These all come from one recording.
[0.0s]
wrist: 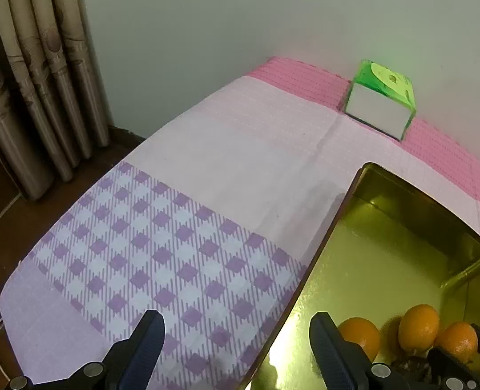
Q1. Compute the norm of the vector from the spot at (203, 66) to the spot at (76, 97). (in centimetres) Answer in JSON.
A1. {"value_cm": 54.2}

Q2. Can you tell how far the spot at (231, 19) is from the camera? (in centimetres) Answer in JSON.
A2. {"value_cm": 48.9}

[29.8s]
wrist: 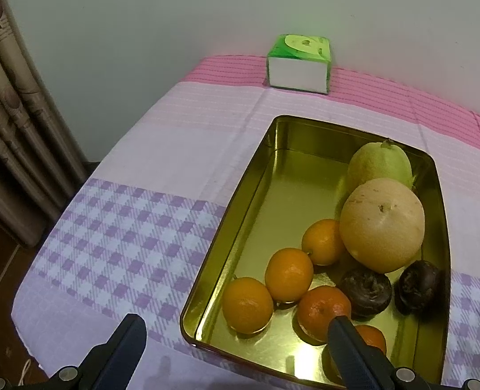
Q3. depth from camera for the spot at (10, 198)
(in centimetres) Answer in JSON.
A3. {"value_cm": 72.5}

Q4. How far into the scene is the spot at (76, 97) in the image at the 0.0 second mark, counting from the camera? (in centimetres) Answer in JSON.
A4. {"value_cm": 82.8}

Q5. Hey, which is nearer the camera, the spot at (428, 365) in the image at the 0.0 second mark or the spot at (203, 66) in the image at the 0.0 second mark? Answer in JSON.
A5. {"value": "spot at (428, 365) in the image at the 0.0 second mark"}

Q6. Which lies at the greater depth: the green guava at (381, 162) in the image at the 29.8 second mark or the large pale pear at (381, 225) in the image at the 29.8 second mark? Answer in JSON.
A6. {"value": "green guava"}

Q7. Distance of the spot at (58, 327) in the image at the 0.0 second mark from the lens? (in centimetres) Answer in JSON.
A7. {"value_cm": 15.7}

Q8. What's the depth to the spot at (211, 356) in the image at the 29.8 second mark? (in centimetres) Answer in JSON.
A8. {"value_cm": 17.4}

